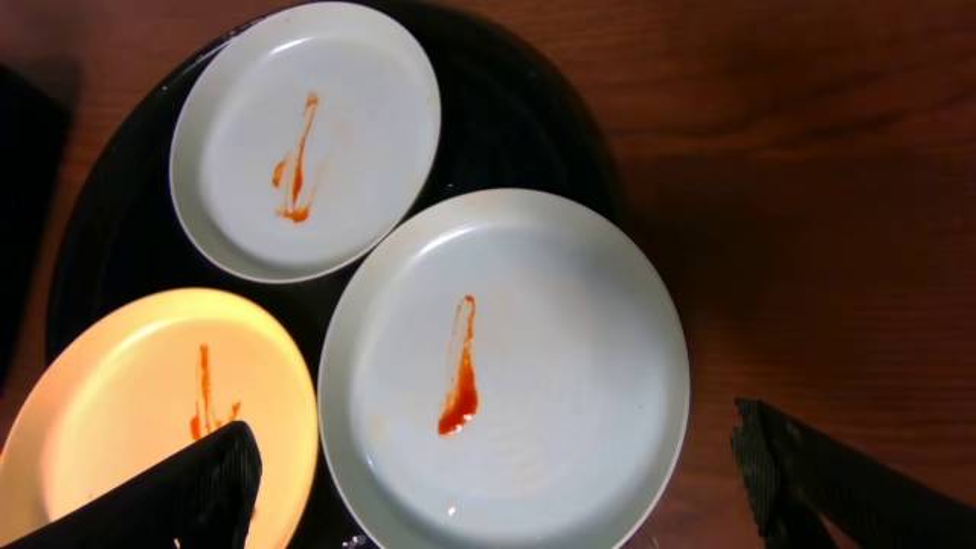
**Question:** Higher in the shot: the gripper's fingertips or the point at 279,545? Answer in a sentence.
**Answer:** The gripper's fingertips are higher in the shot.

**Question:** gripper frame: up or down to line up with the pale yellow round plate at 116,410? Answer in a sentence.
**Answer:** Move the gripper down.

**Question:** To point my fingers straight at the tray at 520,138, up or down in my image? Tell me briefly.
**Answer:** Looks like up.

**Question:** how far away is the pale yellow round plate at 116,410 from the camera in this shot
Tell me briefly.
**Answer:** Depth: 29.9 centimeters.

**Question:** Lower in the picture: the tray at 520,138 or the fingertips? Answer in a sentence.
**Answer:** The fingertips are lower in the picture.

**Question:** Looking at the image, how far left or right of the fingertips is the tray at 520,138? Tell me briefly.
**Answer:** Looks like 2.0 centimeters to the right.

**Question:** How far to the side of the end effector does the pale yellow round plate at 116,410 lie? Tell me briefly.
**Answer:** Looks like 22.5 centimeters to the left.

